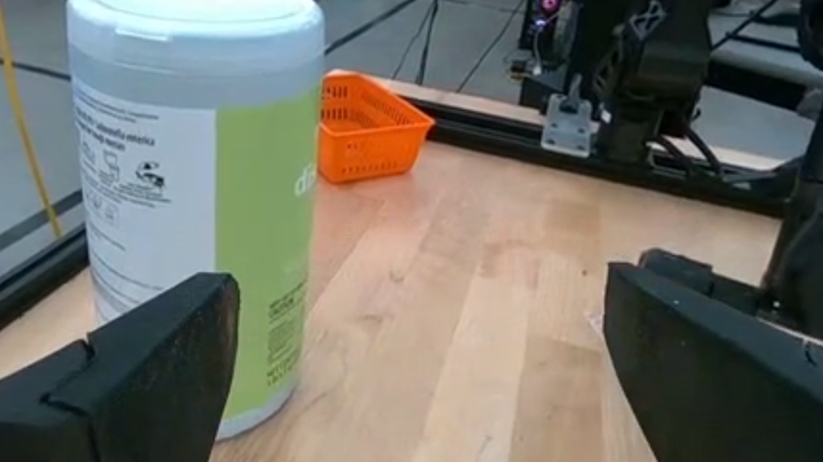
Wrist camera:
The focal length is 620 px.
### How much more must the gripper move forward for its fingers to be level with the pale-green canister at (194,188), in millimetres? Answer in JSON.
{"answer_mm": 133}

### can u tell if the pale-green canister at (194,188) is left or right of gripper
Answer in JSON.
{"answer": "left"}

